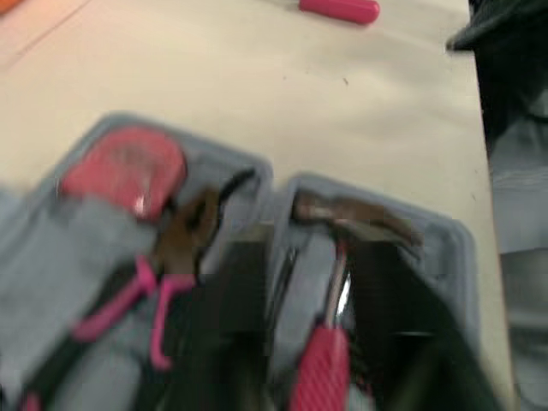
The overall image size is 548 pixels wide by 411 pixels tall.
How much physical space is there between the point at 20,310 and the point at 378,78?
1.052 feet

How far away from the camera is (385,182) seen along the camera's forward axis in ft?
0.81

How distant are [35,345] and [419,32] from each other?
437 mm

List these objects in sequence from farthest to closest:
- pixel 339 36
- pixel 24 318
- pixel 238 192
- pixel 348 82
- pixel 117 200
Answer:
pixel 339 36 → pixel 348 82 → pixel 238 192 → pixel 117 200 → pixel 24 318

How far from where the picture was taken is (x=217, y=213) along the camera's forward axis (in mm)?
197

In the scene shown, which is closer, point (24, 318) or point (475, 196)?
point (24, 318)

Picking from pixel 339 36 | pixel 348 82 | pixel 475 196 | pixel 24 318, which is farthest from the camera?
pixel 339 36

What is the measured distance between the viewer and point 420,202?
0.24 meters

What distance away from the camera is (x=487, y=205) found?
0.826 feet

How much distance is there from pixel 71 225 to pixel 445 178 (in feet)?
0.85

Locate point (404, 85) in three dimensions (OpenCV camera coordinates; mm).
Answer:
(123, -114, 319)

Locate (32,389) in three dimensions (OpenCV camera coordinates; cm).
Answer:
(-10.3, 7.8, 14.2)

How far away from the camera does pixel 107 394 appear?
148 mm

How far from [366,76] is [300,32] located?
87 mm

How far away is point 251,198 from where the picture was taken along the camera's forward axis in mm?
210

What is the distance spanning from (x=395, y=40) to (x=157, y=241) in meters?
0.33

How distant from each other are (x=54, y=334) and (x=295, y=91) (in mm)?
242

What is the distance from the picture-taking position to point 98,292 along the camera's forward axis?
0.17m

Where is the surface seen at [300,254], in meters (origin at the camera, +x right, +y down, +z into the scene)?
(0.015, 0.028, 0.193)

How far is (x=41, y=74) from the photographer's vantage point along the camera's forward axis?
266 millimetres

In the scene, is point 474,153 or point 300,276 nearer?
point 300,276

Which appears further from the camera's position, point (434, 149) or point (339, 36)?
point (339, 36)

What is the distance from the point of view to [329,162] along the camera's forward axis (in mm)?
252
